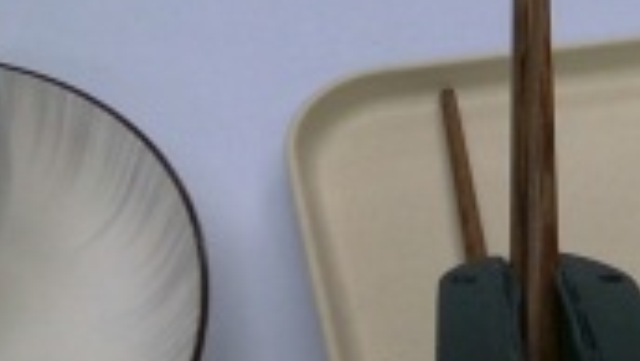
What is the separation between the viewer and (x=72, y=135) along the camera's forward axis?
22.5 cm

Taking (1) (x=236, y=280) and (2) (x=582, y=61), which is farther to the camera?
(2) (x=582, y=61)

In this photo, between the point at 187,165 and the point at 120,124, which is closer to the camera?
the point at 120,124

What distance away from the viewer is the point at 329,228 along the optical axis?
0.734ft

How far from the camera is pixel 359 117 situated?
255 mm

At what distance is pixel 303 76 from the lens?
0.28 m

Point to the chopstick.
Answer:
(533, 113)

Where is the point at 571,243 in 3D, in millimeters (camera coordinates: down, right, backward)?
(17, 70, -217)

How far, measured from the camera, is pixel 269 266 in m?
0.22

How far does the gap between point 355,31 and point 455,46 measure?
36mm

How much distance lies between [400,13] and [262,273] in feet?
0.41

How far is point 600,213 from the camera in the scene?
22.4cm

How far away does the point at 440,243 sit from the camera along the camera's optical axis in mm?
219

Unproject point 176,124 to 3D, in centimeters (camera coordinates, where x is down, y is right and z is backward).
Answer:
(-1.6, -4.2, -26.1)

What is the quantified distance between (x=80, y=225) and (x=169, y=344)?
0.05 meters

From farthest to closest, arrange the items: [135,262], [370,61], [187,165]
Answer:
[370,61] → [187,165] → [135,262]

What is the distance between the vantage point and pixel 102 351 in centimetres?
19.4

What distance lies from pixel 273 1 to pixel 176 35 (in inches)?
1.48
